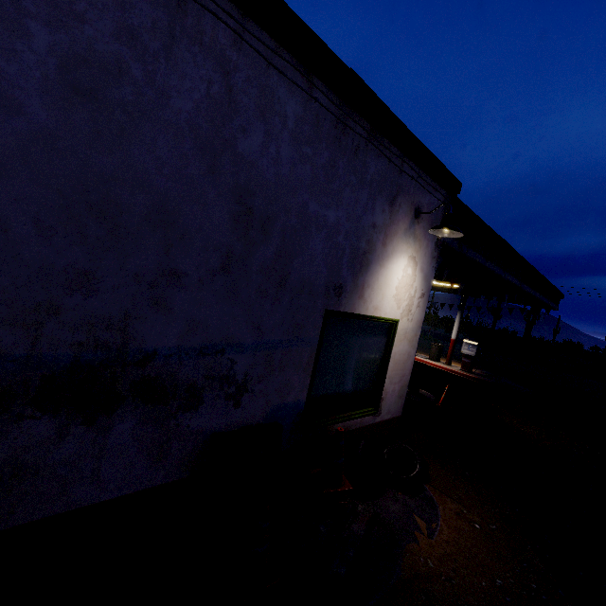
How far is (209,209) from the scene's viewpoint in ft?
8.29

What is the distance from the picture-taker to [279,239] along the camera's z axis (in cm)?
305

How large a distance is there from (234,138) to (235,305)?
1440 mm

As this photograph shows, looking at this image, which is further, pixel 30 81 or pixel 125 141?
pixel 125 141

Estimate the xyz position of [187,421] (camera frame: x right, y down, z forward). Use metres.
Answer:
(-1.05, 1.08, 2.76)

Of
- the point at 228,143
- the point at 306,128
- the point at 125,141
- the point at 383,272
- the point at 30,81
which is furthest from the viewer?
the point at 383,272

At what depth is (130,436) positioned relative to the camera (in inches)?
96.2

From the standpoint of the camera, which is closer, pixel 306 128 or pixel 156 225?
pixel 156 225

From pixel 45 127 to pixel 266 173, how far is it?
1.57m

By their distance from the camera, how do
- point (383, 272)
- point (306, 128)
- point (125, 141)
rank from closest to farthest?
point (125, 141) → point (306, 128) → point (383, 272)

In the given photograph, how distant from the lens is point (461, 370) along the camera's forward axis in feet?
48.6

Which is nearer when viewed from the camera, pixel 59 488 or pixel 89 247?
pixel 89 247

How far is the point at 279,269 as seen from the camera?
3.12 m

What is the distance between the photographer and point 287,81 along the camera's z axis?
2.78m

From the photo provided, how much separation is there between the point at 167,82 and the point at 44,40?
67cm

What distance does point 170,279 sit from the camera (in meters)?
2.43

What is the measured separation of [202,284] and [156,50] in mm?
1665

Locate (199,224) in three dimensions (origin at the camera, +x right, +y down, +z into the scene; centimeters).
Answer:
(-85, -64, 249)

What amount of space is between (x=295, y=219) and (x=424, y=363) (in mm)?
14693

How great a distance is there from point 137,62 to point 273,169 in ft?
3.99

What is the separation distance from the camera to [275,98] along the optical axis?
8.96 ft

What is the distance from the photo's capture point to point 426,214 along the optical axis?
4.85 m

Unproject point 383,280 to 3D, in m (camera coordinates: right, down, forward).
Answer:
(1.16, -0.32, 4.39)
